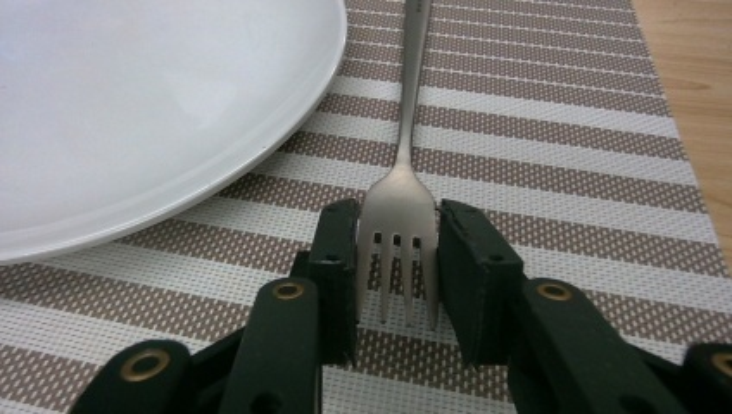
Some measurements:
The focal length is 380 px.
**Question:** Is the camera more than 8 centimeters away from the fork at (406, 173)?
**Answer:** yes

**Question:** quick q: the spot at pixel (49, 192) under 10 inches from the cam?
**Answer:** yes

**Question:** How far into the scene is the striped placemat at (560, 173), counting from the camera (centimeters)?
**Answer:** about 13.1 centimeters

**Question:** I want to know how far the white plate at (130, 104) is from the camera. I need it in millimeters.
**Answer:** about 144 millimeters

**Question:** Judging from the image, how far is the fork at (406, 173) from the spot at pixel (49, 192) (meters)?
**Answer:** about 0.114 meters

